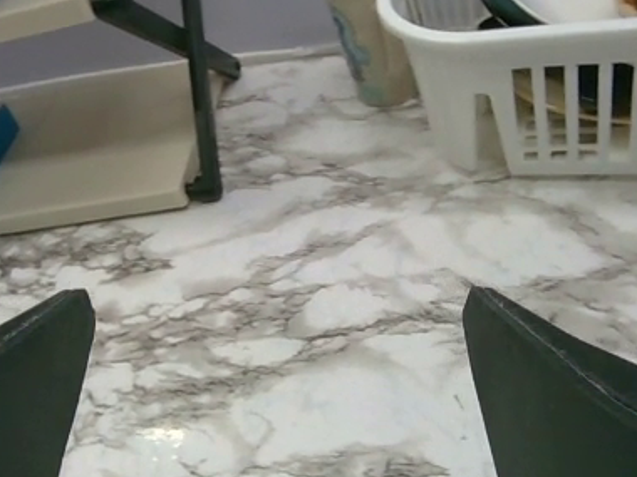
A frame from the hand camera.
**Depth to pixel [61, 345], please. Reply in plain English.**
The z-distance from the camera to pixel [61, 345] is 0.130m.

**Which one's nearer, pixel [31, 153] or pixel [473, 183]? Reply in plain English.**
Of pixel [31, 153] and pixel [473, 183], the shallower in depth is pixel [473, 183].

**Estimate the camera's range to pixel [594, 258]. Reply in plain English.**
From the viewpoint of this photo, pixel [594, 258] is 0.496m away.

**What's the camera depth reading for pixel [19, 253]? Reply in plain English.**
The range from the camera to pixel [19, 253] is 0.673m.

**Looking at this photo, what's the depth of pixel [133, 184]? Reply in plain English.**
From where the picture was taken, pixel [133, 184] is about 0.658m away.

